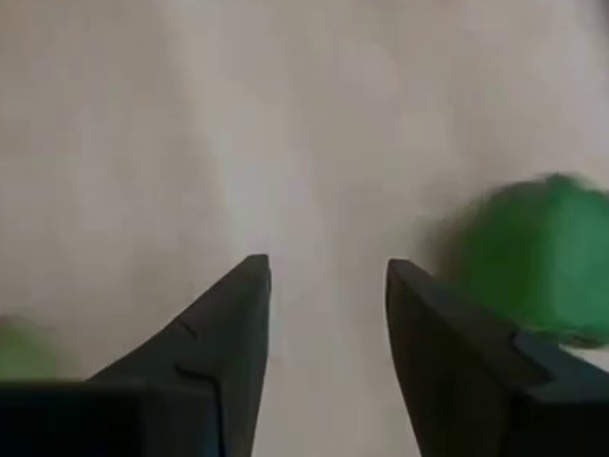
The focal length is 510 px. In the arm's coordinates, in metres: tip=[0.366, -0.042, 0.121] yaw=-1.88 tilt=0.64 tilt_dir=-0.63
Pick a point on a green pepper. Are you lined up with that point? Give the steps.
Green pepper: pixel (559, 258)
Where the gripper would land, going straight down: (246, 298)
Error right in the image: about 0.120 m
Error up in the image: about 0.014 m
Image right, in the arm's axes = (cos(yaw), sin(yaw)) = (cos(-1.88), sin(-1.88)) = (-0.304, -0.953)
Image up, in the arm's axes = (-sin(yaw), cos(yaw)) = (0.953, -0.304)
Move = error right * image right + error up * image up = 0.120 * (-0.304, -0.953) + 0.014 * (0.953, -0.304) = (-0.023, -0.119) m
New position = tip + move = (0.366, -0.042) + (-0.023, -0.119) = (0.343, -0.161) m
Distance to move = sqrt((-0.023)^2 + (-0.119)^2) = 0.121 m
Lined up (within 0.02 m)? 0.121 >= 0.02, so no
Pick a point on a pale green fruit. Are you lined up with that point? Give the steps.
Pale green fruit: pixel (8, 349)
Where the gripper would land, going straight down: (246, 298)
Error right in the image: about -0.088 m
Error up in the image: about -0.020 m
Image right, in the arm's axes = (cos(yaw), sin(yaw)) = (cos(-1.88), sin(-1.88)) = (-0.304, -0.953)
Image up, in the arm's axes = (-sin(yaw), cos(yaw)) = (0.953, -0.304)
Move = error right * image right + error up * image up = -0.088 * (-0.304, -0.953) + (-0.020) * (0.953, -0.304) = (0.008, 0.090) m
New position = tip + move = (0.366, -0.042) + (0.008, 0.090) = (0.374, 0.048) m
Distance to move = sqrt(0.008^2 + 0.090^2) = 0.090 m
Lined up (within 0.02 m)? 0.090 >= 0.02, so no
